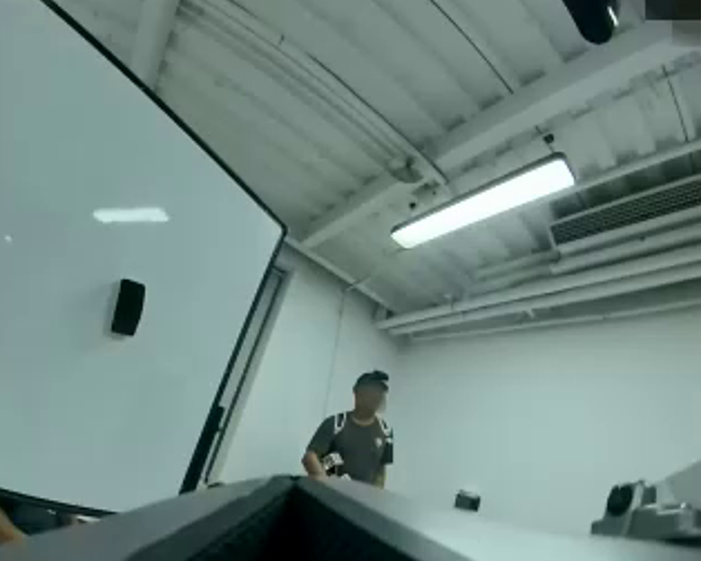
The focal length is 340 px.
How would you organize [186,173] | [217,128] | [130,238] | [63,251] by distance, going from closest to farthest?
1. [63,251]
2. [130,238]
3. [186,173]
4. [217,128]

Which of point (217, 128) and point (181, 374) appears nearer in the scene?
point (181, 374)

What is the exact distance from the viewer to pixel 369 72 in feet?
5.163

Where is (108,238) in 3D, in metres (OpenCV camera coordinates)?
(-0.433, -0.087, 0.517)

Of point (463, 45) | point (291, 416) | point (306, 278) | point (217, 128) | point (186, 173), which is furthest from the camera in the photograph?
point (306, 278)

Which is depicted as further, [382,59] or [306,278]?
[306,278]

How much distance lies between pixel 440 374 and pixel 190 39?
3053 millimetres

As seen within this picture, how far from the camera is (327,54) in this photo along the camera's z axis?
1527 mm

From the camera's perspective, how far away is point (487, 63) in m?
1.406

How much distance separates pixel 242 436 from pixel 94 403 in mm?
1915

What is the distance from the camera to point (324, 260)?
9.467ft

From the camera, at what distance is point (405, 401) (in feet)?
9.930

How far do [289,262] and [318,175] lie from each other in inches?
31.54

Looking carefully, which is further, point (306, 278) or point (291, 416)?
point (306, 278)

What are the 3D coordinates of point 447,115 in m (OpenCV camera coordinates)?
(0.515, -0.859, 1.688)

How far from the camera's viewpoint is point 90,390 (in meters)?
0.464

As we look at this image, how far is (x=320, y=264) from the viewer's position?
9.814 feet

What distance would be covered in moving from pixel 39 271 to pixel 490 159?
2034 mm

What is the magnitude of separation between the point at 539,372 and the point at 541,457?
0.613 meters

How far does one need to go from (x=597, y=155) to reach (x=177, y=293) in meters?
2.050

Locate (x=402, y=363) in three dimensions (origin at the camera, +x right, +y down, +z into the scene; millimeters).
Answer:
(530, 809, 3278)

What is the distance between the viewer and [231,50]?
158.2 cm

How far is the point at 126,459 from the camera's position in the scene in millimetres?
501
